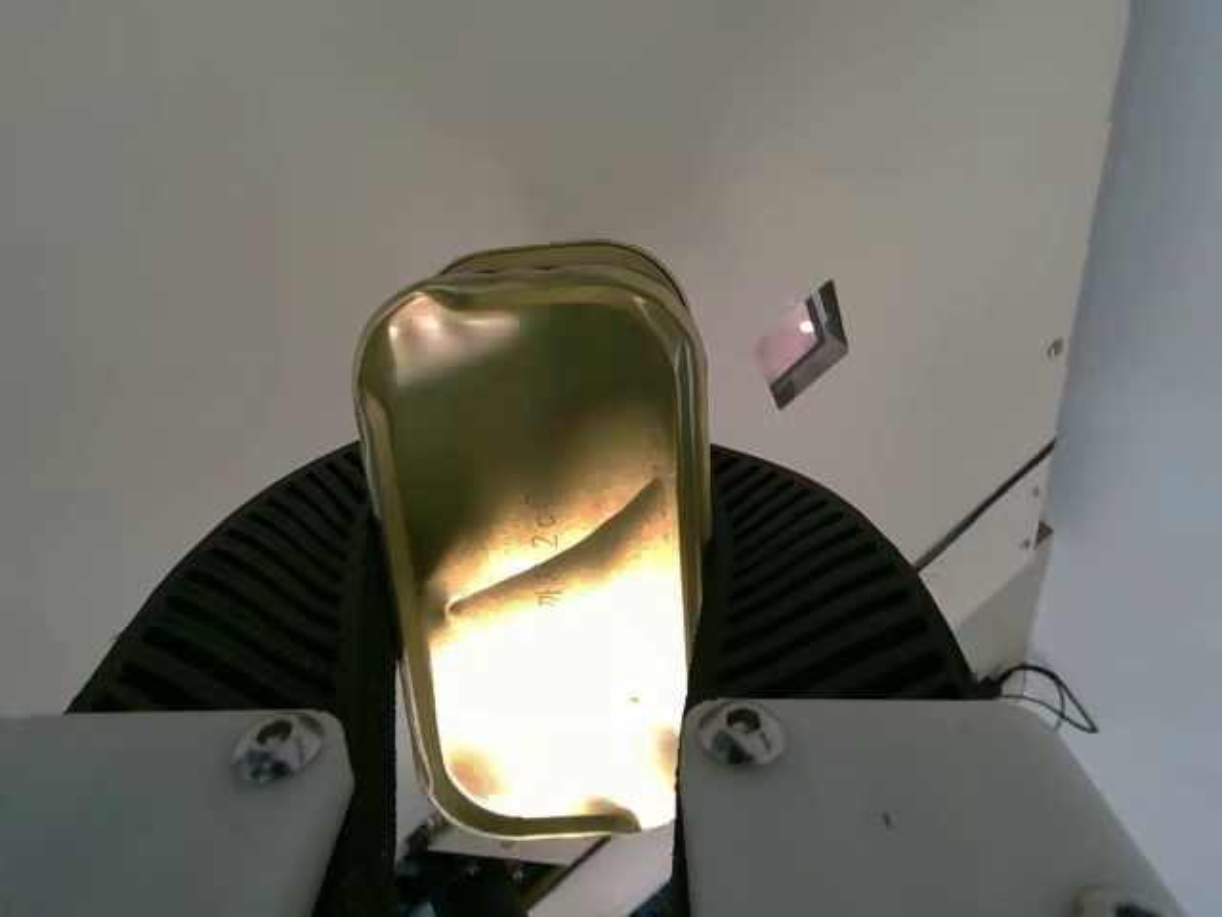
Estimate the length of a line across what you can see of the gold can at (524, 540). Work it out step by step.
True span ≈ 4.6 cm
Endpoints: (386, 547), (708, 533)
Span in the image = √((708 − 386)² + (547 − 533)²) = 322 px
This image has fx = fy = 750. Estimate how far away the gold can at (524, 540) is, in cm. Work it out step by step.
Distance = focal length × true span / span in the image = 750 × 4.6 / 322 = 10.7 cm
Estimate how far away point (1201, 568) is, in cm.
68.3
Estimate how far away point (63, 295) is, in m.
0.193
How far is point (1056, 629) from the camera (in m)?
0.983
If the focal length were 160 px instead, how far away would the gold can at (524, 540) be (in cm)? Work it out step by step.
Distance = focal length × true span / span in the image = 160 × 4.6 / 322 = 2.3 cm
